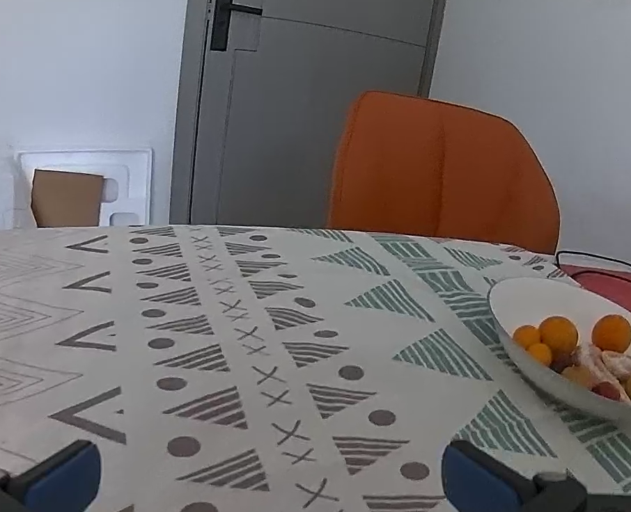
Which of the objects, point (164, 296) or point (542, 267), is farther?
point (542, 267)

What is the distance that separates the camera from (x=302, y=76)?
1.686m

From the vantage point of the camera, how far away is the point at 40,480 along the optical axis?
92 mm

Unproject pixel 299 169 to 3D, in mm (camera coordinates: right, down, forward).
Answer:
(-55, -305, 1807)

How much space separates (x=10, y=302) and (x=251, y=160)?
56.58 inches

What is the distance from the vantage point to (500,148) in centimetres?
93.0

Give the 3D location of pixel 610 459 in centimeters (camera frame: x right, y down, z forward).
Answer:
(21.4, 13.6, 30.4)

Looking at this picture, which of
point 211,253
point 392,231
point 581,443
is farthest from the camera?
point 392,231

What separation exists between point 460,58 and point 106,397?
1678 mm

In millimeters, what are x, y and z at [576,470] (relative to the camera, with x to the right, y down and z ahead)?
(176, 135, 289)

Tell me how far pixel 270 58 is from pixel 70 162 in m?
0.736

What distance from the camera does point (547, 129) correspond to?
1.263 meters

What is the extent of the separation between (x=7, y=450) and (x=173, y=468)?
92mm

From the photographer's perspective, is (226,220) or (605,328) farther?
(226,220)

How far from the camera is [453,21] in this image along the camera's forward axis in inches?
65.50

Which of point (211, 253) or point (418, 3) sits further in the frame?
point (418, 3)

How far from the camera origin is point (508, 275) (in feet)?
1.883

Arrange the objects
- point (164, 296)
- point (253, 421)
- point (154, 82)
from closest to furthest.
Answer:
point (253, 421) → point (164, 296) → point (154, 82)

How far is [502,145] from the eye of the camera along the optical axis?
931mm

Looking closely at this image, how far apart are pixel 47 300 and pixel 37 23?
141.1 cm

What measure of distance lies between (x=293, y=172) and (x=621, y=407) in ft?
5.183

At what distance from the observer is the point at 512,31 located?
1377 millimetres

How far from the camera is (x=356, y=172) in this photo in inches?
31.21
